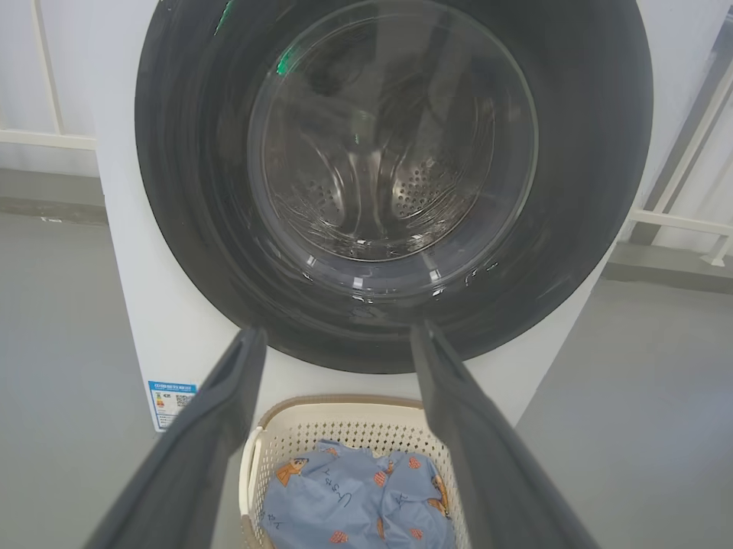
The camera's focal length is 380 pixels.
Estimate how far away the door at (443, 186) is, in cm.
35.5
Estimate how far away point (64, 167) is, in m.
1.16
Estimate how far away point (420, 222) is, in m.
0.46
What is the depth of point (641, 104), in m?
0.32
